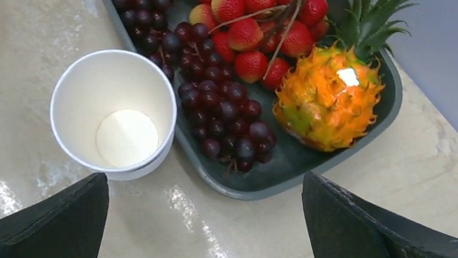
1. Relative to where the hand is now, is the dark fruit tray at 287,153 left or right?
It's right for the dark fruit tray at 287,153.
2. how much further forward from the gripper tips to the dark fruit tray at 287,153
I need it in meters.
0.177 m along the approach axis.
